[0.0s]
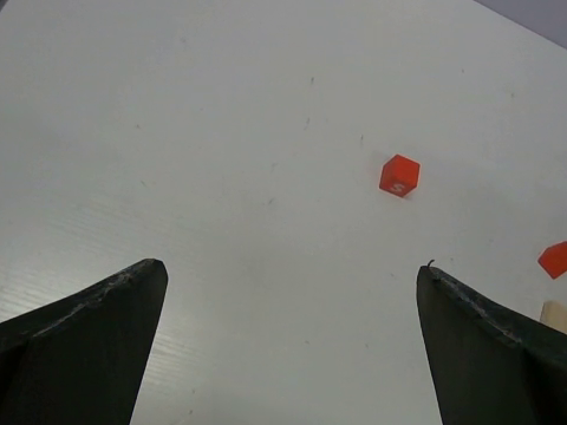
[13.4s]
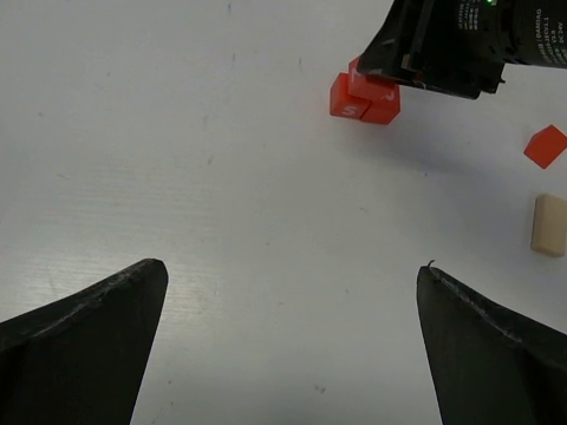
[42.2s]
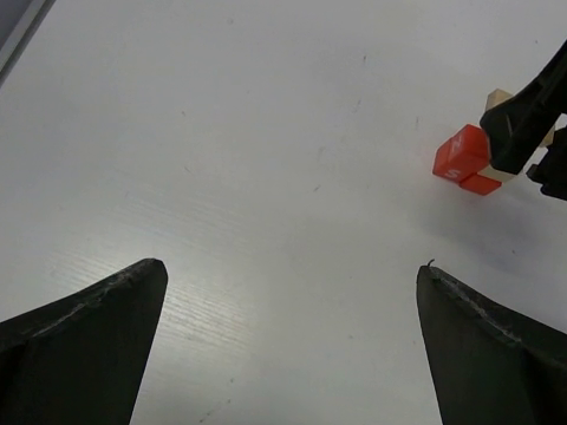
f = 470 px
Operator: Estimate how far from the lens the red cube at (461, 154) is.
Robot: approximately 16.1 inches
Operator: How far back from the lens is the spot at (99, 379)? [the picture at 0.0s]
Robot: approximately 4.2 inches
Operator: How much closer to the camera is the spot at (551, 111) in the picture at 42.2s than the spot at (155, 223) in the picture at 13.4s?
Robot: 4.2 inches
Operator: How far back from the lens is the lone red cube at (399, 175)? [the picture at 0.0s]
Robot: approximately 18.4 inches
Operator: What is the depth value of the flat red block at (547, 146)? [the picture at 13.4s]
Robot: approximately 18.4 inches
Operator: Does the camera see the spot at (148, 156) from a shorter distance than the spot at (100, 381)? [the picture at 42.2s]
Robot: no
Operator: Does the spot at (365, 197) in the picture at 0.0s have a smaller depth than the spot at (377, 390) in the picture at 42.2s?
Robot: no
